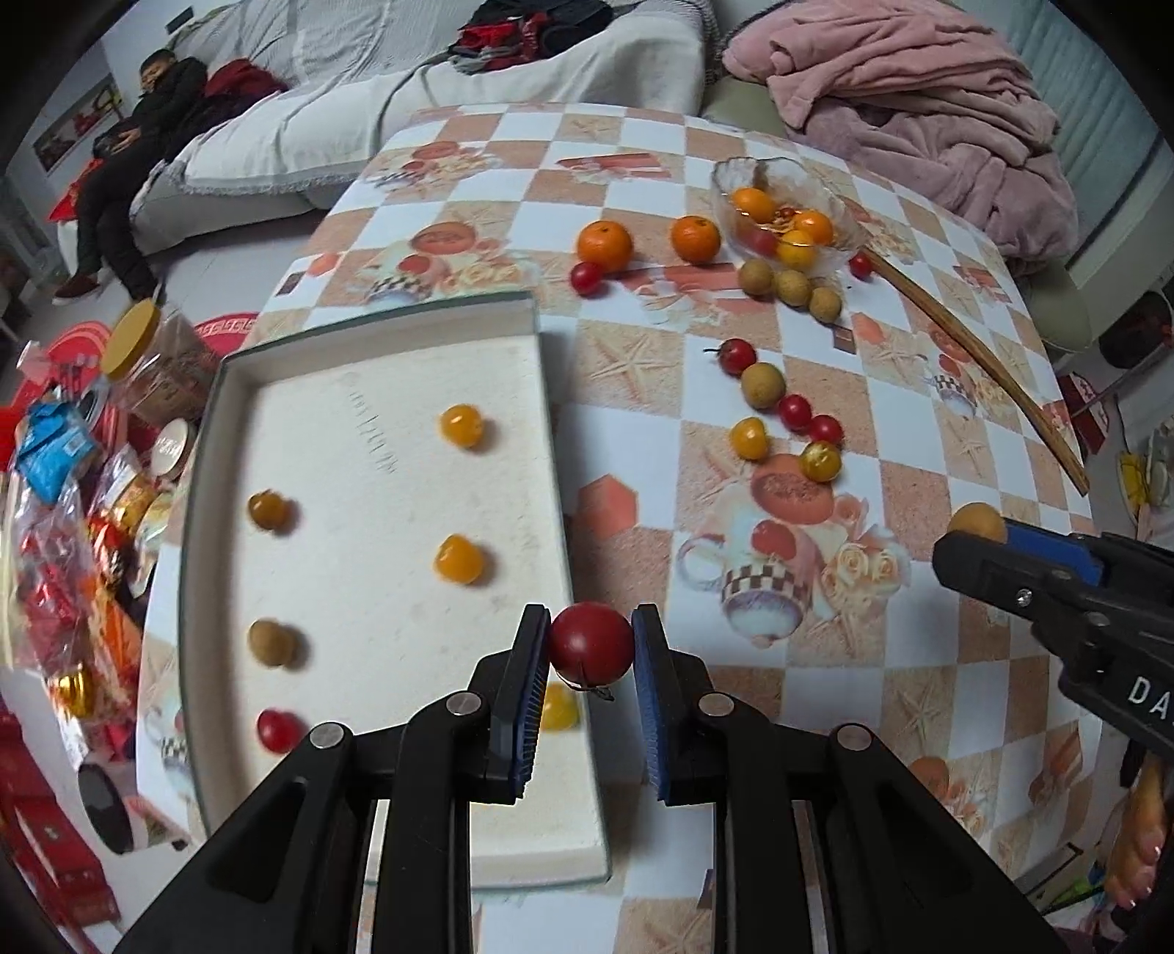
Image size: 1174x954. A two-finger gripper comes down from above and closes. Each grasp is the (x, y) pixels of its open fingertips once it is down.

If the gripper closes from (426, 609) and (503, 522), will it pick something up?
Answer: Yes

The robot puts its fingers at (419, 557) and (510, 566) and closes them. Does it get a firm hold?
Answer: Yes

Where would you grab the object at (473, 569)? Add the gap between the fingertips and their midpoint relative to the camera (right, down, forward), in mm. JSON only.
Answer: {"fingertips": [[433, 597], [493, 531]], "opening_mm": 42, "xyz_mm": [-60, 29, 204]}

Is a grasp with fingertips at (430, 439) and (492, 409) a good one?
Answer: Yes

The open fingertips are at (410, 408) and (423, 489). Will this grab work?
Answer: No

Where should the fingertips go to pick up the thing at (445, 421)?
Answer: [[427, 449], [503, 416]]

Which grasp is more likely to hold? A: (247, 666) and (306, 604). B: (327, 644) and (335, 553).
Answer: A

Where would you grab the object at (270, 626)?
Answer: [[280, 689], [281, 602]]

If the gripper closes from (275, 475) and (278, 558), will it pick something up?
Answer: Yes

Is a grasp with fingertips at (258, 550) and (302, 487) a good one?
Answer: Yes

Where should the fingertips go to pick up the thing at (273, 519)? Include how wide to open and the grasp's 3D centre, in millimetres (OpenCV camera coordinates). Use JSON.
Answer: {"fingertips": [[258, 550], [292, 480]], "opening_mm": 44, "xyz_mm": [-174, 8, 205]}

